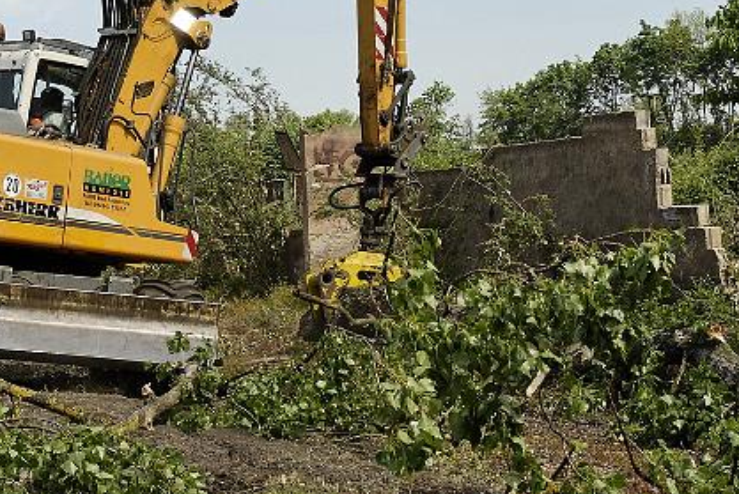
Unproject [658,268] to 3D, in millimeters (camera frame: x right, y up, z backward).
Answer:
(1162, -85, -4794)

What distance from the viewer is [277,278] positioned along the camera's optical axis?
15051 millimetres

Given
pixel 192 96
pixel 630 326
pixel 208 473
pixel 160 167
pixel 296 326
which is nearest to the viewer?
pixel 630 326

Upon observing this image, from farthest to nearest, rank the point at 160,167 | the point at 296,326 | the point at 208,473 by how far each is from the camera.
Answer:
the point at 296,326 > the point at 160,167 > the point at 208,473

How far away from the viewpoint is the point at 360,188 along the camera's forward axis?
11334 mm

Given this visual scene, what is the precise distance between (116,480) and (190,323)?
11.1ft

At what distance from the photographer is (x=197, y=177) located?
15.5m

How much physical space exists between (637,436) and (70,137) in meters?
5.30

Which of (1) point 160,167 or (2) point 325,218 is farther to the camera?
(2) point 325,218

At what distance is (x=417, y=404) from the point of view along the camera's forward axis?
15.0 feet

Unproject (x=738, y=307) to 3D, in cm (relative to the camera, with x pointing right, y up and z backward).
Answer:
(304, -50, -985)

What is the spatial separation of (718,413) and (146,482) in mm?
2800

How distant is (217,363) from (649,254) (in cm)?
461

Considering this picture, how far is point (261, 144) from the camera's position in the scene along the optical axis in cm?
1599

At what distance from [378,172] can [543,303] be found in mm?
6650

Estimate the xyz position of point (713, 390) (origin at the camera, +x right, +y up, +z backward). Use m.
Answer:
(1.65, -0.69, -5.76)

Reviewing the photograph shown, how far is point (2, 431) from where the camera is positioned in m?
6.17

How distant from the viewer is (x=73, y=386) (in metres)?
9.21

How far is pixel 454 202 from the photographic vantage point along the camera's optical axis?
14.0m

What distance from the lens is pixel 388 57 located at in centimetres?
1164

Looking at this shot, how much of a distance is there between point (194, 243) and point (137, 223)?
2.30ft

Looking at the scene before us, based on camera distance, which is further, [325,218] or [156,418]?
[325,218]

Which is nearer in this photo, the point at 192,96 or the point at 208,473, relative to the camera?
the point at 208,473
